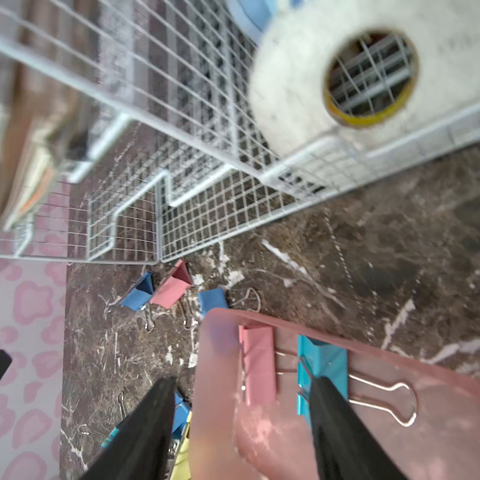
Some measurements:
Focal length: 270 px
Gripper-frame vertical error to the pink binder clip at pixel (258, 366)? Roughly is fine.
It's 3 in down in the gripper's frame.
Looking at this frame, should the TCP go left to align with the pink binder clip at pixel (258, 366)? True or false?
False.
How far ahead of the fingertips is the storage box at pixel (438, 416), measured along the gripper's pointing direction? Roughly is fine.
It's 1 in.
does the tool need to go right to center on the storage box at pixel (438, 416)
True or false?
True.
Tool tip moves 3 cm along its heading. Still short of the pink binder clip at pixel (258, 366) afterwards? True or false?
True.
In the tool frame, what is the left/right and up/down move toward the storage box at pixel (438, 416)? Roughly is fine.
It's 4 in right and 2 in down.
